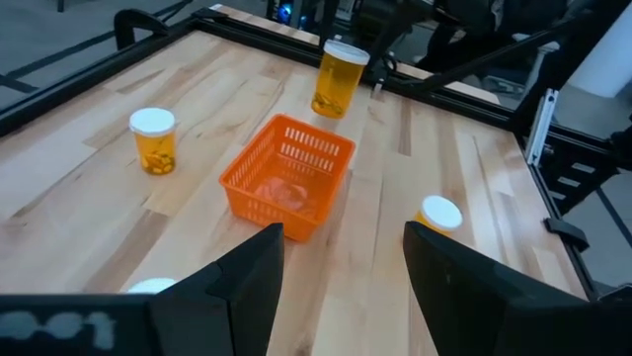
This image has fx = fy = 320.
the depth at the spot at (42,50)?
about 190.2 cm

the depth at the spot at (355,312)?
about 31.0 cm

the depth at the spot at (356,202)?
about 42.2 cm

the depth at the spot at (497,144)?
about 63.3 cm

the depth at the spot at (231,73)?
about 58.8 cm

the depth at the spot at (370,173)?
about 47.2 cm

